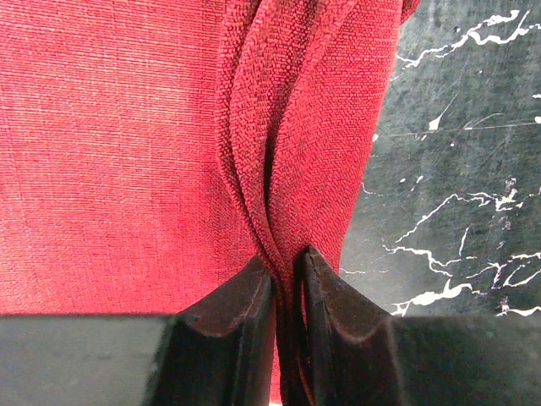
Does the red cloth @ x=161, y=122 lie on the left-hand or right-hand side of the gripper?
Answer: Left
